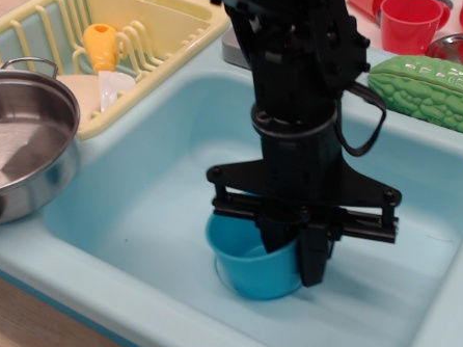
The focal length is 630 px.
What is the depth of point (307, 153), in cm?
29.5
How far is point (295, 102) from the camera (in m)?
0.276
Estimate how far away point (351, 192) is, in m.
0.315
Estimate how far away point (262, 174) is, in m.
0.333
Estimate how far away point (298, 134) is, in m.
0.280
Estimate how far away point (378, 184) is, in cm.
31.8
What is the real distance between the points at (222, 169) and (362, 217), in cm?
7.8
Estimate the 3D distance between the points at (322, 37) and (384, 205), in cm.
9.4
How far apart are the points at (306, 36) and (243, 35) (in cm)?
2.8
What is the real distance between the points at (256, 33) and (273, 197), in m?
0.083
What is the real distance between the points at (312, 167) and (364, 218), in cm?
4.6
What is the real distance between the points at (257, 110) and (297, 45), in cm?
3.8
